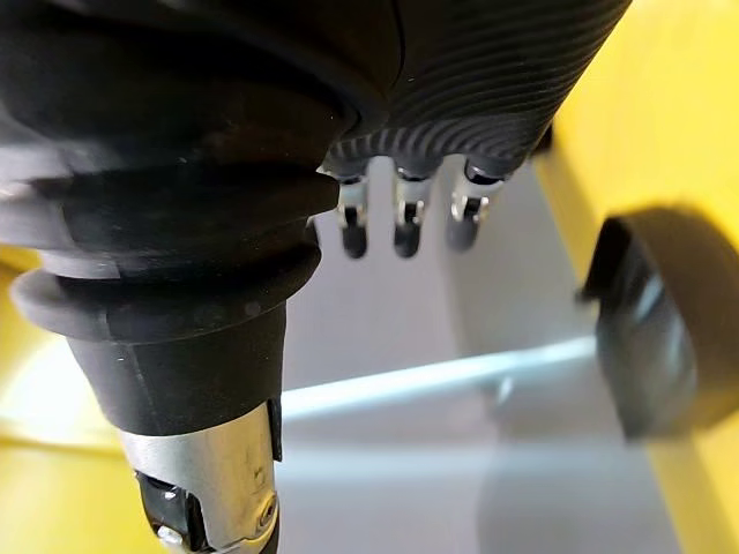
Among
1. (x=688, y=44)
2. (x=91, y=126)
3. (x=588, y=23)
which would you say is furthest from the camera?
(x=688, y=44)

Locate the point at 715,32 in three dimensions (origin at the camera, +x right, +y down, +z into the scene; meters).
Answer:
(0.179, -0.131, 0.167)

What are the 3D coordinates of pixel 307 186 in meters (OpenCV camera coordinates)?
(-0.008, -0.017, 0.056)

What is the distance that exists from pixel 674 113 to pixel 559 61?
210mm

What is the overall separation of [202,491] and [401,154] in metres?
0.097

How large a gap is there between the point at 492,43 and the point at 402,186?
96 millimetres

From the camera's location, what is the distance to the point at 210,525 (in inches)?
3.06

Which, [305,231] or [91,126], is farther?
[305,231]

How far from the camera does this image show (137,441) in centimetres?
6.7

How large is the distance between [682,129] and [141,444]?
29.6 cm

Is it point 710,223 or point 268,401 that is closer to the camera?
point 268,401

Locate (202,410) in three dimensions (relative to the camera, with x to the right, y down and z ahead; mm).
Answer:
(-30, 23, 67)

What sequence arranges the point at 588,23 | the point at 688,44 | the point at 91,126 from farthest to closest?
the point at 688,44 > the point at 588,23 > the point at 91,126

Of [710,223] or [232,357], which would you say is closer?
[232,357]

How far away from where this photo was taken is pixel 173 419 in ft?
0.216

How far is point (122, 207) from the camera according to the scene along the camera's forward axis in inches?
1.68

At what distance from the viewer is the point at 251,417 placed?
0.073 metres

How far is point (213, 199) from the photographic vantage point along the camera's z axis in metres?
0.045

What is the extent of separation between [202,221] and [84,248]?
0.016 metres

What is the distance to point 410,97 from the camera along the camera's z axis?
0.075 metres

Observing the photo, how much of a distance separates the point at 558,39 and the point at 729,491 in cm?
33.3

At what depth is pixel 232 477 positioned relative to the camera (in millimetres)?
76

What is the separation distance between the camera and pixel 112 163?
0.041 metres
